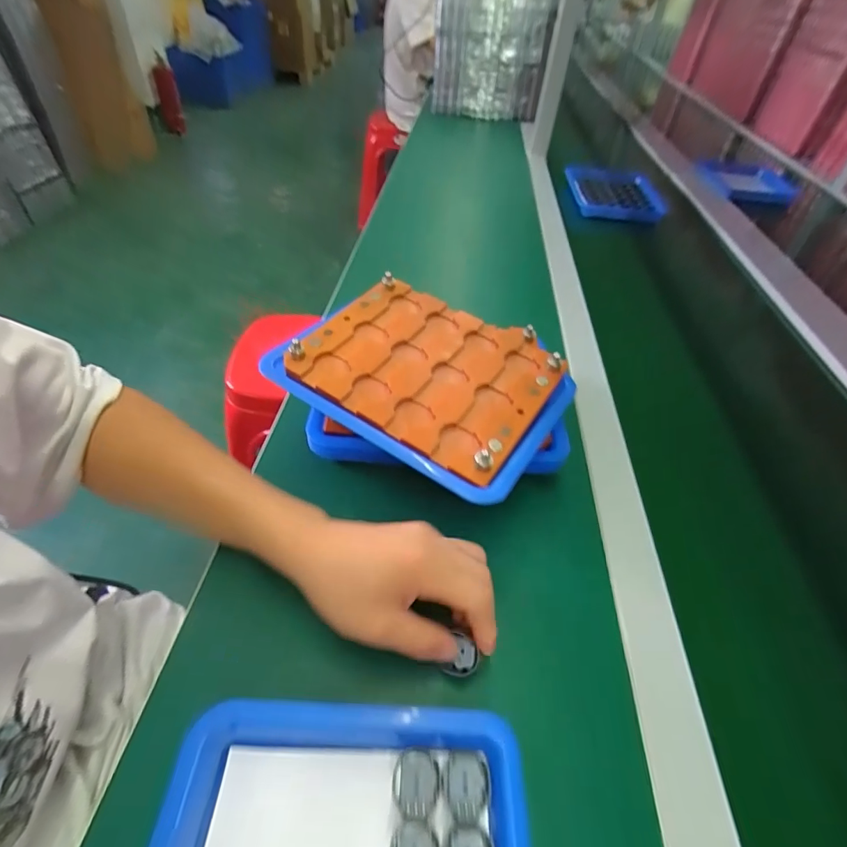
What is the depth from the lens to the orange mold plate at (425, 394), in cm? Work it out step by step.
Edges: (318, 324), (518, 451)
Actual size across the line of sight ≈ 19.2 cm
Size in the image = √((518 − 318)² + (451 − 324)²) = 237 px
Focal length ≈ 450 px
Distance from the camera = focal length × actual size / size in the image = 450 × 19.2 / 237 = 36.5 cm
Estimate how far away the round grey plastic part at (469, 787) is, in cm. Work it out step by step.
Edges: (465, 751), (468, 823)
Actual size across the line of sight ≈ 3.8 cm
Size in the image = √((468 − 465)² + (823 − 751)²) = 72 px
Distance from the camera = focal length × actual size / size in the image = 450 × 3.8 / 72 = 23.8 cm
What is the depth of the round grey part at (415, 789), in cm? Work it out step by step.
Edges: (416, 750), (416, 820)
Actual size across the line of sight ≈ 3.7 cm
Size in the image = 820 − 750 = 70 px
Distance from the camera = focal length × actual size / size in the image = 450 × 3.7 / 70 = 23.8 cm
